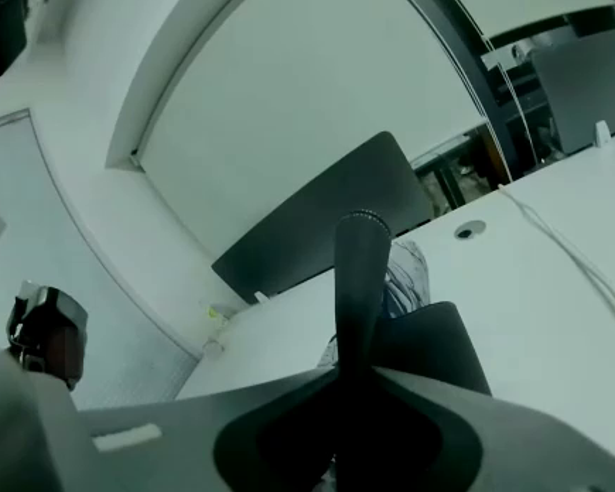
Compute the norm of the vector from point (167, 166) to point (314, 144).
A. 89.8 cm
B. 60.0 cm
B
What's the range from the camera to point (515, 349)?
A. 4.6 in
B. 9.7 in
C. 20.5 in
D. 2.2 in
A
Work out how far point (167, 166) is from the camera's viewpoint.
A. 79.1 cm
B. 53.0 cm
A
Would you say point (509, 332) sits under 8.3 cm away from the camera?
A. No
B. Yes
A
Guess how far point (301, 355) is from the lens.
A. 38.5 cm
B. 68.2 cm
A
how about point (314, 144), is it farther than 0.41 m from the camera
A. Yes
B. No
A
